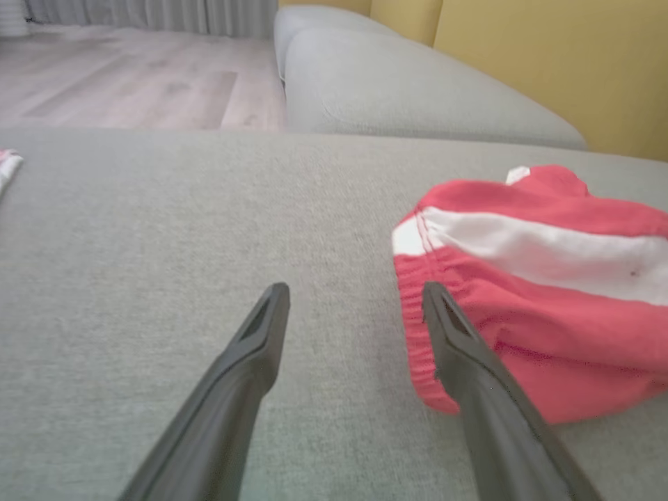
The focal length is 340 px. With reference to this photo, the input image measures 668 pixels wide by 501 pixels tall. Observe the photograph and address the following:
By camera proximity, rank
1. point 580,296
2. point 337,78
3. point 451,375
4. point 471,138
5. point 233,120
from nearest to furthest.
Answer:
point 451,375
point 580,296
point 471,138
point 337,78
point 233,120

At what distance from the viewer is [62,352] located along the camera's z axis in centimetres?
14.7

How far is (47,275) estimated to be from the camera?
0.178 m

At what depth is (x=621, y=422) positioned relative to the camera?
141mm

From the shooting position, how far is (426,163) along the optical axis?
12.84 inches

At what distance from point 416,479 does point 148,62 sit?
8.416 feet

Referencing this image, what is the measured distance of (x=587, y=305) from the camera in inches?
5.46

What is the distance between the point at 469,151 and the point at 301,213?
0.231m

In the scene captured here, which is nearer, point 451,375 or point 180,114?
point 451,375

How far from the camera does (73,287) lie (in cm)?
17.3

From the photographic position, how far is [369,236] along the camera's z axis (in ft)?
0.725

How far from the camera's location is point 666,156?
1.961 ft

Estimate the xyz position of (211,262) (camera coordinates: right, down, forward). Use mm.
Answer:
(-68, 7, 193)

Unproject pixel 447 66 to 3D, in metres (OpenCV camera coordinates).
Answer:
(0.303, -0.490, 0.901)

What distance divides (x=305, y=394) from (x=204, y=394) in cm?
8.0

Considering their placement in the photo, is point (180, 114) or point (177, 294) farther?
point (180, 114)

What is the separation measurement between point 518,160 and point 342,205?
233mm

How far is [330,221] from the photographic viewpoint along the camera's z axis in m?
0.230

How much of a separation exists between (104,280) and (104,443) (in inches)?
3.33

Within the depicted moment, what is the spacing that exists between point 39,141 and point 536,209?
1.311ft

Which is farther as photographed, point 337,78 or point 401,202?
point 337,78

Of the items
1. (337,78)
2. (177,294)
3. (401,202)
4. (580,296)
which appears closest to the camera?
(580,296)

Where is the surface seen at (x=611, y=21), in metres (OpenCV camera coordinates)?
(0.562, -0.467, 0.649)
